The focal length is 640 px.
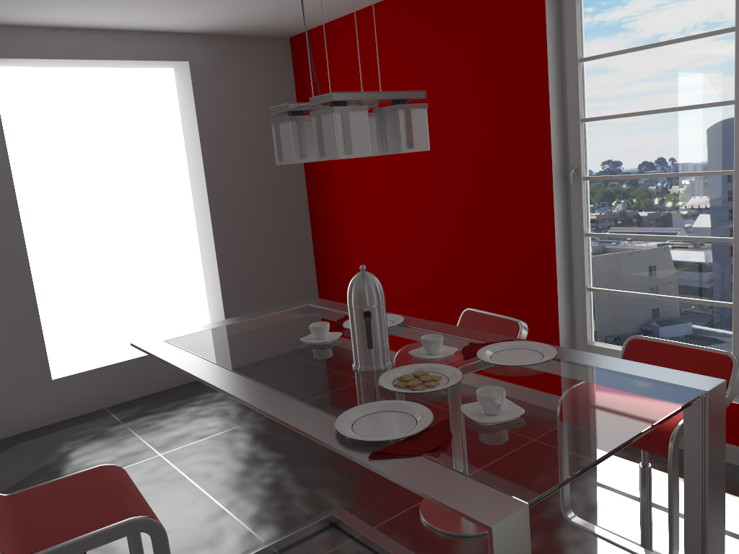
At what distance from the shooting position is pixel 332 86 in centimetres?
491

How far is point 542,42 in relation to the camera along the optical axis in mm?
3403

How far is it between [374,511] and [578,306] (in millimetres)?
1657

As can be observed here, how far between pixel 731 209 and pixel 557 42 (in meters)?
1.26

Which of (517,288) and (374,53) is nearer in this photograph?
(517,288)

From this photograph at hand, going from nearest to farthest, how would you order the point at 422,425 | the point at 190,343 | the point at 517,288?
the point at 422,425 < the point at 190,343 < the point at 517,288

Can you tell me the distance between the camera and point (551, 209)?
3558 mm

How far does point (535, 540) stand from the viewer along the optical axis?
2576 millimetres

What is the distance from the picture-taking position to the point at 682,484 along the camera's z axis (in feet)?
9.45

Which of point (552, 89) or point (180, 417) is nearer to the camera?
point (552, 89)

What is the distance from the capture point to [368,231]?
4.90m

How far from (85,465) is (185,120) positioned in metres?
2.66

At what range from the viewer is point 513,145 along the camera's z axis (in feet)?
12.1

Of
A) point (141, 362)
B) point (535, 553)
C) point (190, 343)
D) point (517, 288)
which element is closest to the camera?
point (190, 343)

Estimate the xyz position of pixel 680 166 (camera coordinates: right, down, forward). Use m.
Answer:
(1.50, -0.53, 3.08)

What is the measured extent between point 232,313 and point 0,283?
1.66m

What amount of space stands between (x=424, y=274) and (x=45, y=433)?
274 cm

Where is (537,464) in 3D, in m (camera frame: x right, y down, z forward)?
(0.30, 0.34, 1.16)

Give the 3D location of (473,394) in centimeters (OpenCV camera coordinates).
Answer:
(25, 28, 151)

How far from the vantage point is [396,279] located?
4.74 metres

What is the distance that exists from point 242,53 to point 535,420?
4.41 m

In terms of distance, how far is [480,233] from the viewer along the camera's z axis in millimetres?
3997

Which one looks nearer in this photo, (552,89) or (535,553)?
(535,553)
